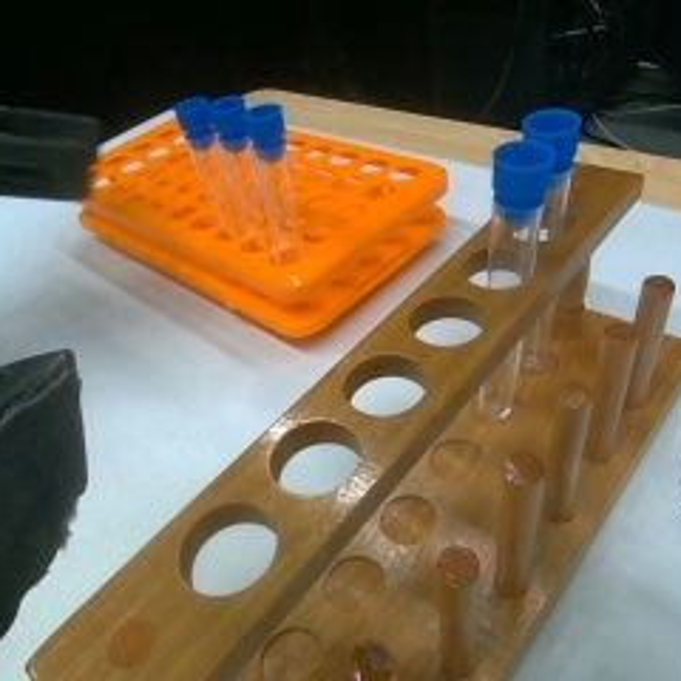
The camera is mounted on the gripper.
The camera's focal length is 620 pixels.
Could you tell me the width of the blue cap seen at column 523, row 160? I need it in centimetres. 1.4
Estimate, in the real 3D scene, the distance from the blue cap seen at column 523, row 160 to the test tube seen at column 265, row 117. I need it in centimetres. 11.2
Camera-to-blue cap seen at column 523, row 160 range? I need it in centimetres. 17.3
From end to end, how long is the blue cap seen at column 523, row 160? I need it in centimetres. 2.0
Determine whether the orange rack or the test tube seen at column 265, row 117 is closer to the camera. test tube
